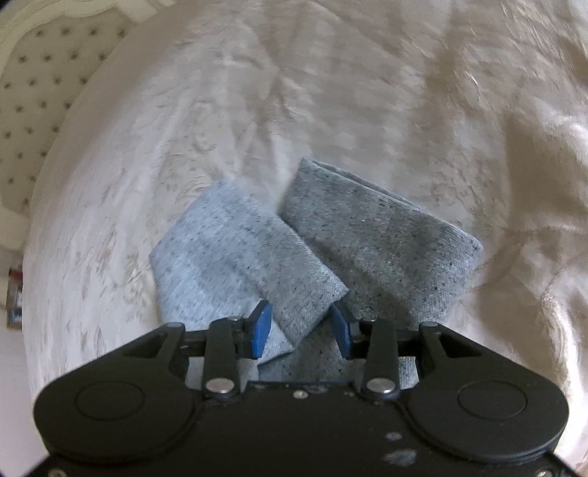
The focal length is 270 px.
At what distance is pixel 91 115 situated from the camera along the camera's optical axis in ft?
1.83

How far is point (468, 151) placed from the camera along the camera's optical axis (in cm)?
12.5

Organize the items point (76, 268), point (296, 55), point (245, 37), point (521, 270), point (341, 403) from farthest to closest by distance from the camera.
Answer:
point (76, 268), point (245, 37), point (296, 55), point (521, 270), point (341, 403)

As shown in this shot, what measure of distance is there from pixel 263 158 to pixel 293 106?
4.5cm

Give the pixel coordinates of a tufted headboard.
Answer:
[40, 84]

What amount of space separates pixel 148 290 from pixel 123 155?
22.1cm

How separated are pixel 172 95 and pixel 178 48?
0.16 m

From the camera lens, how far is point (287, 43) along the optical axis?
0.20 metres

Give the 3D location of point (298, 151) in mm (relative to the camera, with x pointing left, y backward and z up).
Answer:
(1, -177, 66)

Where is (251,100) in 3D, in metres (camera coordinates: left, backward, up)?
(0.042, -0.207, 0.127)

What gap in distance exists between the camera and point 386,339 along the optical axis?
0.08m

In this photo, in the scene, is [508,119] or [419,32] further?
[419,32]

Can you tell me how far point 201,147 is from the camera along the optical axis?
226 mm

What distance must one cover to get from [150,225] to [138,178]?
0.256 feet

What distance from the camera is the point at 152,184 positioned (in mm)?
253

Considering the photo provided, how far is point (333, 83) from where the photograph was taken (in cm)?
17.0

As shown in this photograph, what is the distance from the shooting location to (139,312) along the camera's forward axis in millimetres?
213

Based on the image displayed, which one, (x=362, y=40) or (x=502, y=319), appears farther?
(x=362, y=40)
